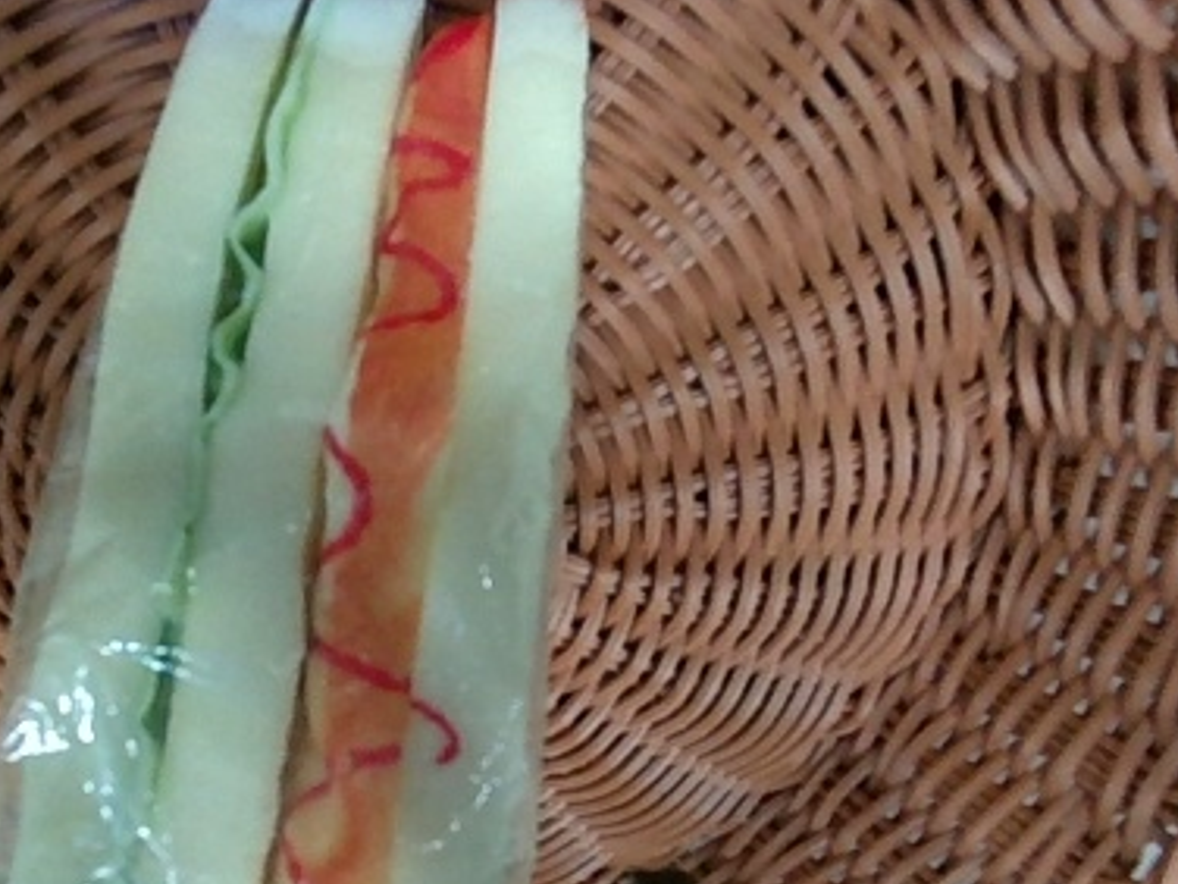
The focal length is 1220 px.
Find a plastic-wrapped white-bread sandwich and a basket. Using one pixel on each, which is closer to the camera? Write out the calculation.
Plastic-wrapped white-bread sandwich: at (267, 772), depth ≈ 12.0 cm
Basket: at (991, 568), depth ≈ 20.3 cm
Comparison: 12.0 < 20.3
Closer to the camera: plastic-wrapped white-bread sandwich
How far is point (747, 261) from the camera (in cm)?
17.5
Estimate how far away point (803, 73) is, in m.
0.160
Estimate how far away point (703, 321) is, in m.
0.181
